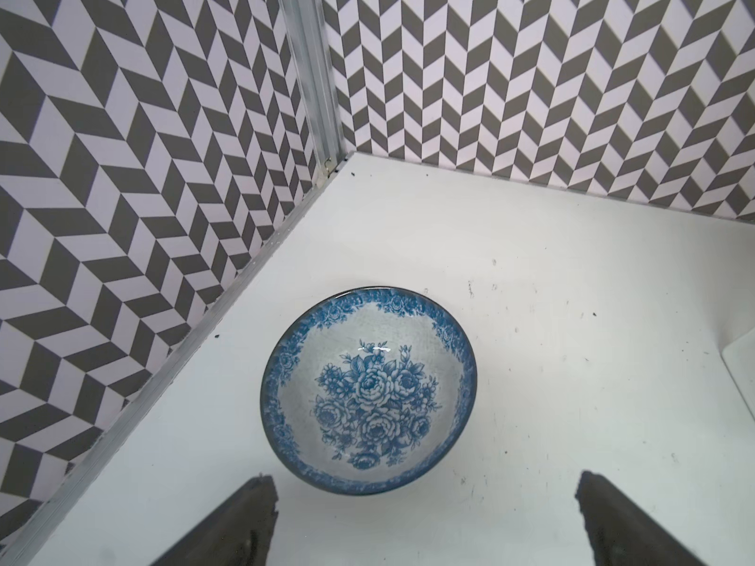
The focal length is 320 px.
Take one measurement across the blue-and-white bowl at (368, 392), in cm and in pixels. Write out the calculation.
Physical size: about 13.9 cm
Edge pixels: (293, 471), (442, 308)
Size in pixels = sqrt((442 - 293)^2 + (471 - 308)^2) = 221 px
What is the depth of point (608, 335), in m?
0.261
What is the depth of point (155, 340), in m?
0.293
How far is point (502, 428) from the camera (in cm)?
21.6
